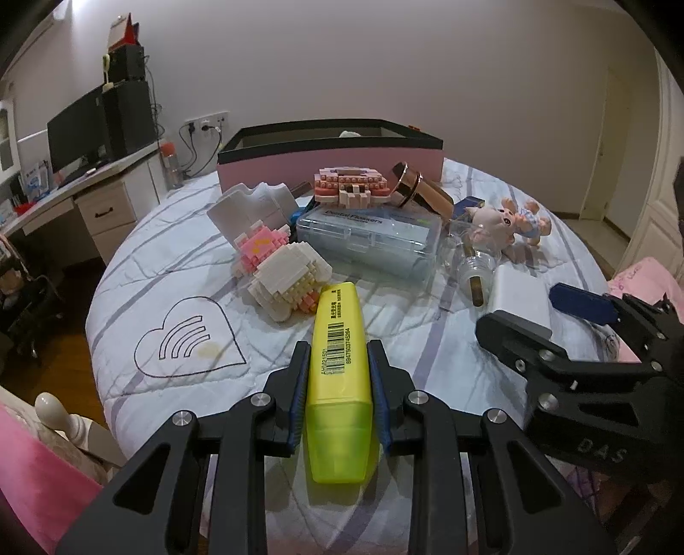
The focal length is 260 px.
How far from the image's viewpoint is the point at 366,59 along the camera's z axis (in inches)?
39.34

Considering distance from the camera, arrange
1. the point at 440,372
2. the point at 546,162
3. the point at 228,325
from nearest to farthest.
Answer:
the point at 440,372 → the point at 228,325 → the point at 546,162

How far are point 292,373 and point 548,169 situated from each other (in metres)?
2.595

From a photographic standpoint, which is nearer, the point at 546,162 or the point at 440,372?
the point at 440,372

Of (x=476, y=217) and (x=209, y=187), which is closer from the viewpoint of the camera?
(x=476, y=217)

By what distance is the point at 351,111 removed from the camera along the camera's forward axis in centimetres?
118.9

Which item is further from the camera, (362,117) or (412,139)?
(362,117)

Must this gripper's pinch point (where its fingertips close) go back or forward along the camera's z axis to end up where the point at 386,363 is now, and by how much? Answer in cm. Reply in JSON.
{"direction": "back", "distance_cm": 3.2}

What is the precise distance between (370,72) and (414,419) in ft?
4.967

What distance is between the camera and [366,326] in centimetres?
13.3

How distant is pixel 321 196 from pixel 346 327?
0.090 m

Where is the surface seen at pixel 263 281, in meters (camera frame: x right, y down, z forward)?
(-0.036, 0.000, 0.131)

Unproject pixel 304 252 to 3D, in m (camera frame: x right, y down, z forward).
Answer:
(-0.017, -0.015, 0.138)

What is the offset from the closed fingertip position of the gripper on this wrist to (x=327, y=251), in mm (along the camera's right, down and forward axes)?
(-5, -53, 33)

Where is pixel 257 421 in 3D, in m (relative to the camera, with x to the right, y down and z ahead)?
(-0.023, 0.042, 0.068)

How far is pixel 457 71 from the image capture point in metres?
1.065

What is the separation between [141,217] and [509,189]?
120.5cm

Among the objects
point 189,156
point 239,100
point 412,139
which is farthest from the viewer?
point 189,156

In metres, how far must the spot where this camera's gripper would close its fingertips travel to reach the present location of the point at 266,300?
0.043

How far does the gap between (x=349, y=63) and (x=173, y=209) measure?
1.301 m

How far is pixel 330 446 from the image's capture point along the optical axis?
0.076 meters

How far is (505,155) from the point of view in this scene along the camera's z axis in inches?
57.94

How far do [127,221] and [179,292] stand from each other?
1.017 metres

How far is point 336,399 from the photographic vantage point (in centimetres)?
8.6

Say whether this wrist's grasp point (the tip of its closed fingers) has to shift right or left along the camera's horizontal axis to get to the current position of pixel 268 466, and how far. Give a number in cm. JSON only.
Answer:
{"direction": "left", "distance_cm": 2.5}

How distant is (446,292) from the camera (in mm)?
151

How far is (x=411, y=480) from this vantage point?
0.248ft
